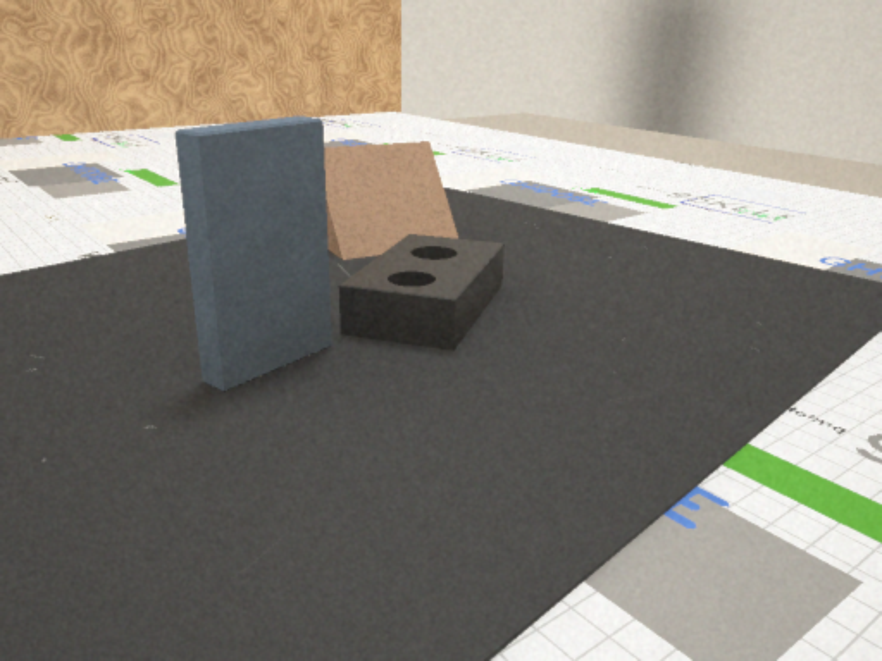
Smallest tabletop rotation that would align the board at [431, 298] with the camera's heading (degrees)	17
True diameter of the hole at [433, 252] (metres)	0.019
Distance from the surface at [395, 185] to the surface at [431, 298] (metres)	0.140
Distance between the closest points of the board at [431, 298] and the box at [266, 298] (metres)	0.010
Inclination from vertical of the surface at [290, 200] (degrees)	0
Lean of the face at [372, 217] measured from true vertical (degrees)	37
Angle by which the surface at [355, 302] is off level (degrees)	90
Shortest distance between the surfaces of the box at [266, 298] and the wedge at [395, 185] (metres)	0.096
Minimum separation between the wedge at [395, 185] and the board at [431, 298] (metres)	0.034
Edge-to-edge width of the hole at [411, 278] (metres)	0.018
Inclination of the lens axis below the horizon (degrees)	22
